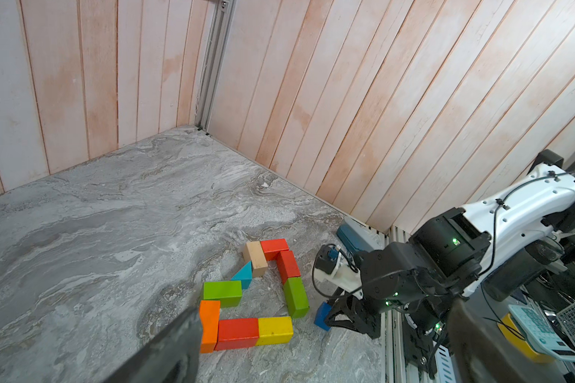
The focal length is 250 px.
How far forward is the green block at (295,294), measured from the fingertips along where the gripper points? Looks like 25.8 cm.
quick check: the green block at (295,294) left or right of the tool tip It's left for the green block at (295,294).
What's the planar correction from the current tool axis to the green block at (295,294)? It's 5.5 cm to the left and 31.5 cm down in the gripper's frame.
